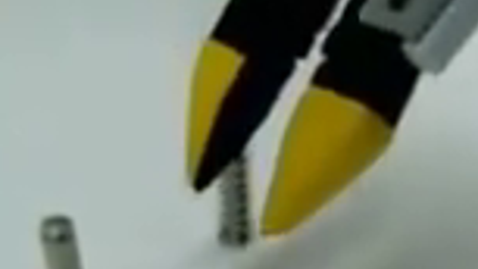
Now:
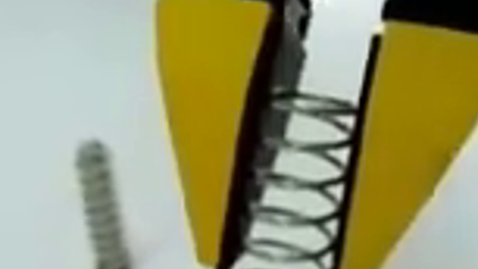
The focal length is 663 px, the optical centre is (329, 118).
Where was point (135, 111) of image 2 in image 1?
hidden
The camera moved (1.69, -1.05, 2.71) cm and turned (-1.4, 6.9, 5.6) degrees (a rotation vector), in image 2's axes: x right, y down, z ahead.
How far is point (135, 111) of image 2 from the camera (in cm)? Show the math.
Same point in image 1: hidden, so can't triangulate
Estimated depth ≈ 41.5 cm
